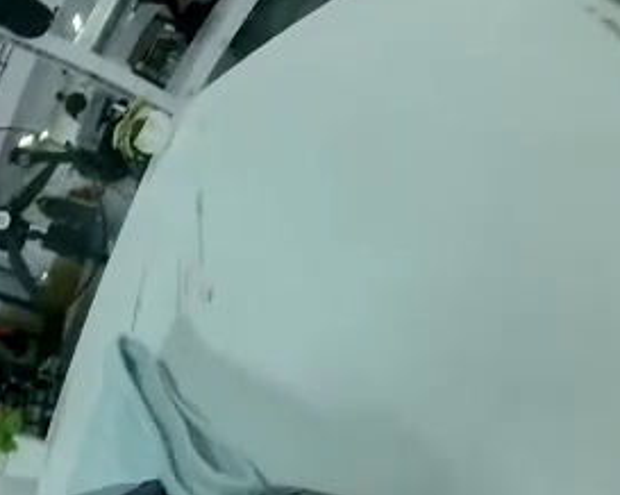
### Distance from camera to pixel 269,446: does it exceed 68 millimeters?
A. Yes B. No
A

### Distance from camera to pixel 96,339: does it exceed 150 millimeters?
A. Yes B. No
A

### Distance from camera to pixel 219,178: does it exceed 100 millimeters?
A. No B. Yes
B

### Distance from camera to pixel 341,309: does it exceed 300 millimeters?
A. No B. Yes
A

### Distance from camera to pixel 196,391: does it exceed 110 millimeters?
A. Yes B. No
A

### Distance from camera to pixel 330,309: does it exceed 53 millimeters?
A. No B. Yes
B

